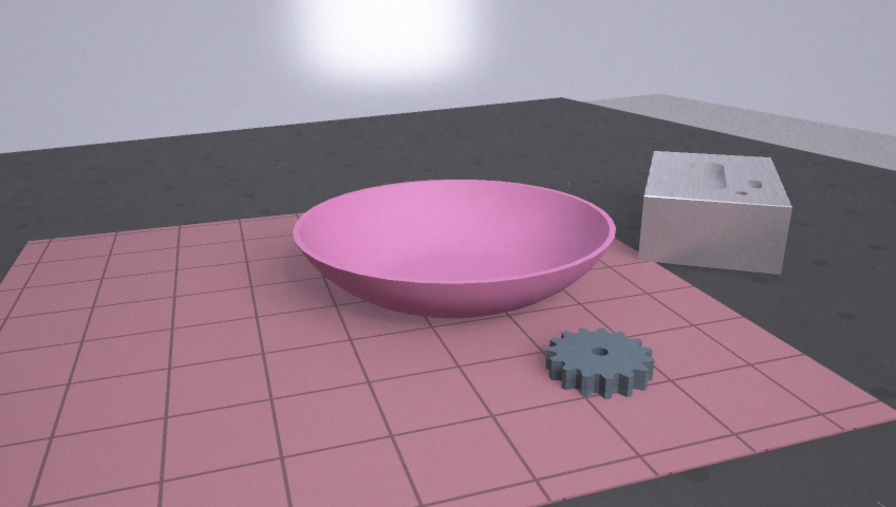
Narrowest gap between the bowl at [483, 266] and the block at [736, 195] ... 0.031 m
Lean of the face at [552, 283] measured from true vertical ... 32°
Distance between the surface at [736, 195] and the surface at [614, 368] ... 0.171 m
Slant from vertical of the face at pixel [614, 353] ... 90°
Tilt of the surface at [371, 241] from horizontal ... 36°
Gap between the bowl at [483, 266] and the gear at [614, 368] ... 0.019 m
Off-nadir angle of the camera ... 69°
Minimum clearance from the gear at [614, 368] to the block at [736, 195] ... 0.113 m
